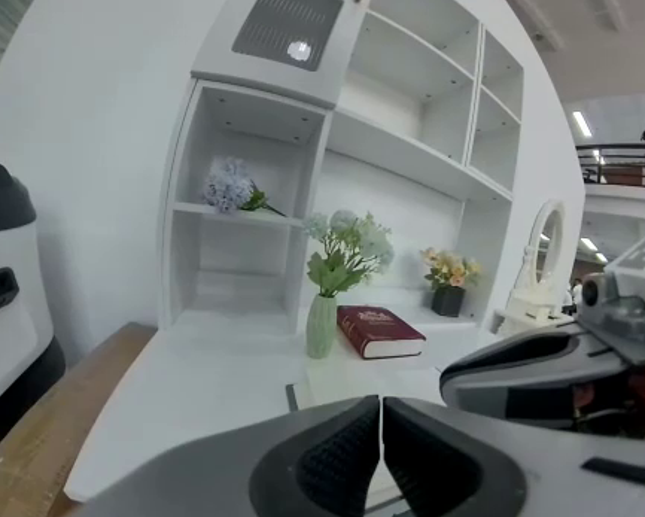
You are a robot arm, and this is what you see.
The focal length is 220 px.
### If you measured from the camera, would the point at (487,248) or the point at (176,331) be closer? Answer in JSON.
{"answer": "point at (176,331)"}

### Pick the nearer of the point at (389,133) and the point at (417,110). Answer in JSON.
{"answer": "point at (389,133)"}

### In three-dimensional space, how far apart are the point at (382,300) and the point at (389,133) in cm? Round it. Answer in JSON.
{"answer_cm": 57}

